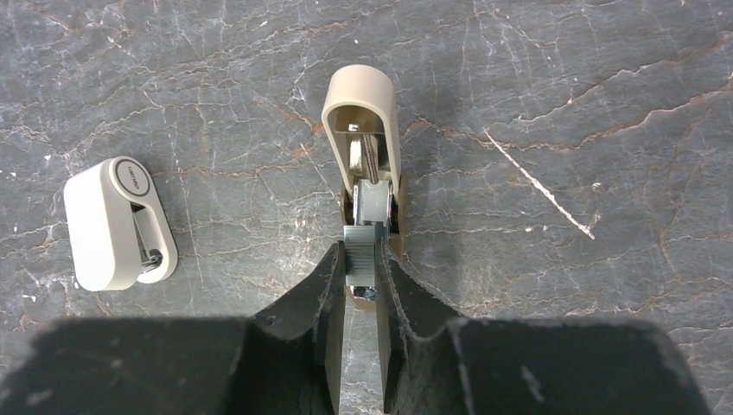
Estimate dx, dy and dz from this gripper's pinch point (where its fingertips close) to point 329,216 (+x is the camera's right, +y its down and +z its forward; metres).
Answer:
(-0.016, -0.013, 0.037)

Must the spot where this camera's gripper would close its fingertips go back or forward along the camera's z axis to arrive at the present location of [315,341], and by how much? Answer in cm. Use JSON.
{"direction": "back", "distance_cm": 9.3}

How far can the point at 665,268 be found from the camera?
16.0 centimetres

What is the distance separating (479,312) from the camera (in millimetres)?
175

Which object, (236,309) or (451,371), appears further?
(236,309)

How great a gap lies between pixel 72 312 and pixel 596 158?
0.951 feet

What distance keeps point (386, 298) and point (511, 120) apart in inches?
4.69

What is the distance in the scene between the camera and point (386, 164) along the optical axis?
14.8 cm

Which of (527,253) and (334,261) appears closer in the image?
(334,261)

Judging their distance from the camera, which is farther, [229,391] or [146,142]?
[146,142]

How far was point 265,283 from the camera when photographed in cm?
19.3

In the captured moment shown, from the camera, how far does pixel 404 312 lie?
0.261 ft

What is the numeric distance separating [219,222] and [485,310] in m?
0.14

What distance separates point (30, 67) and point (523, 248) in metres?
0.29

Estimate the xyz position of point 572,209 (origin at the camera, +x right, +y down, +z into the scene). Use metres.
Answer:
(0.093, 0.000, 0.167)

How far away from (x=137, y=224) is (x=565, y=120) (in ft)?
0.70

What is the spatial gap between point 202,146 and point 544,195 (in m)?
0.17

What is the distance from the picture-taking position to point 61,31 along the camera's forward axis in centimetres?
21.4

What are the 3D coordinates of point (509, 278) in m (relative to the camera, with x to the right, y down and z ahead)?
(0.067, 0.032, 0.172)

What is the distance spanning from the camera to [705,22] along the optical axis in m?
0.16

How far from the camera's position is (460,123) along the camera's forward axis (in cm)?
17.5

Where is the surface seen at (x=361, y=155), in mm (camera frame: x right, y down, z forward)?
(-1, -20, 142)

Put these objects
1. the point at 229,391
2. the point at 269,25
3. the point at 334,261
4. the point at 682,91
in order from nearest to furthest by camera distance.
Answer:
the point at 229,391 < the point at 334,261 < the point at 682,91 < the point at 269,25

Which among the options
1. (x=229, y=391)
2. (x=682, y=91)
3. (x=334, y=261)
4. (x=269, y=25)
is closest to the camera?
(x=229, y=391)

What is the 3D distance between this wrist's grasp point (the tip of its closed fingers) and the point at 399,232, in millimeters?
24

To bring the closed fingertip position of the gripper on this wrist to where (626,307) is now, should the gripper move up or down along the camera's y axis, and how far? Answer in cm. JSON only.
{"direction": "down", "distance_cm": 2.7}

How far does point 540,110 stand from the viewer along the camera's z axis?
0.553ft
